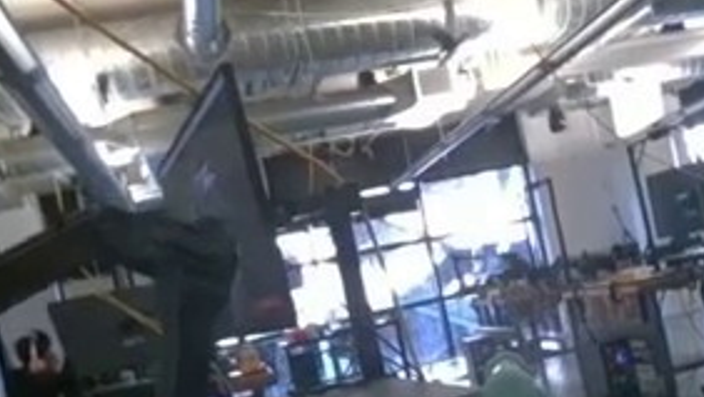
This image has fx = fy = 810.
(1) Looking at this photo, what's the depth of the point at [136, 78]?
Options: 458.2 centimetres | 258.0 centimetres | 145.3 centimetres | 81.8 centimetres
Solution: 458.2 centimetres
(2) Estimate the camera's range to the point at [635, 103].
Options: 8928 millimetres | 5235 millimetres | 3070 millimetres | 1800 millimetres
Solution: 5235 millimetres
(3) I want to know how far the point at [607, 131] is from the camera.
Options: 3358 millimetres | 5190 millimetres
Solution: 5190 millimetres
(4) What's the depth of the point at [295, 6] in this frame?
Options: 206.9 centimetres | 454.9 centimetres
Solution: 454.9 centimetres
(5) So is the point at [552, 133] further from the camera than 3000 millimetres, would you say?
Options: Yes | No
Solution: Yes
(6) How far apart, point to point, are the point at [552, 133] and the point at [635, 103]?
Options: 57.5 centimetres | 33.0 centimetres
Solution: 57.5 centimetres
